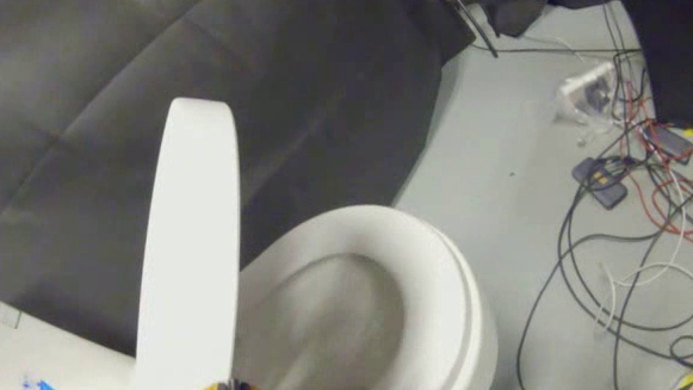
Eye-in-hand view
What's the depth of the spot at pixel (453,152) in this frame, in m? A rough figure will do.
0.97 metres
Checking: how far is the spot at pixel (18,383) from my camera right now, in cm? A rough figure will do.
26 centimetres
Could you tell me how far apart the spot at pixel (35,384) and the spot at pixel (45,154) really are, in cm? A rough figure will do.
42 centimetres
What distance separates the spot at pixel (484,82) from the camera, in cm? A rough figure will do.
110 centimetres
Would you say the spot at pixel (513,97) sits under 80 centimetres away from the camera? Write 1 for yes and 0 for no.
0
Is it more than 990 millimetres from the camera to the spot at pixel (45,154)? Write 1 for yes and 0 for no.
0
